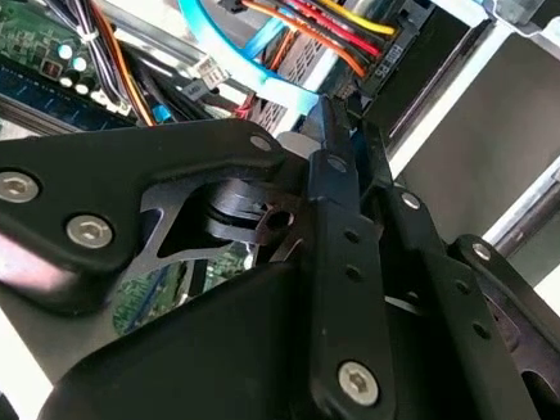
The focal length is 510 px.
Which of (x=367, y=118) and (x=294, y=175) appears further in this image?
(x=367, y=118)

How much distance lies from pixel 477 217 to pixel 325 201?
0.134m

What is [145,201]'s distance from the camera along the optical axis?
9.1cm

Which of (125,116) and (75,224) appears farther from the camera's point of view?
(125,116)

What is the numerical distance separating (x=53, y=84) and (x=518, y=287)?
27.1 cm

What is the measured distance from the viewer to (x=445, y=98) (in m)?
0.158

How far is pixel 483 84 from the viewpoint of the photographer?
0.822 ft

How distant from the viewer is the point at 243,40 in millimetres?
297

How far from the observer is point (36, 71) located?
0.964ft

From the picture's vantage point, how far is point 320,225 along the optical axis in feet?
0.316

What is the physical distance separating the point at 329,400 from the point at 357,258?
0.105ft

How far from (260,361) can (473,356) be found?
0.033 metres

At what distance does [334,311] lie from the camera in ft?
0.253

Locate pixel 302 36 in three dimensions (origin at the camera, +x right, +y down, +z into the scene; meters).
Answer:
(0.010, -0.075, 0.215)

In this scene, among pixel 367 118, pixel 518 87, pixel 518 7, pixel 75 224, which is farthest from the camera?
pixel 518 87

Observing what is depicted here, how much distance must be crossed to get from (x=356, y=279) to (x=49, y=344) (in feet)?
0.155

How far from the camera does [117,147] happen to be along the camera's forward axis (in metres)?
0.093

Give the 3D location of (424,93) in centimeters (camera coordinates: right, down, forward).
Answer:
(4.6, -3.7, 15.9)

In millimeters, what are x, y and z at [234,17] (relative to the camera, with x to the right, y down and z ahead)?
(-27, -112, 289)

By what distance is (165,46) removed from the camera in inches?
11.78

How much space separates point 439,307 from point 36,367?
6.3 cm

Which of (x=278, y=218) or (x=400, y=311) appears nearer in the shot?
(x=400, y=311)

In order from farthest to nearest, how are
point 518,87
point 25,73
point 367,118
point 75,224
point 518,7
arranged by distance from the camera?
point 25,73 → point 518,87 → point 367,118 → point 518,7 → point 75,224
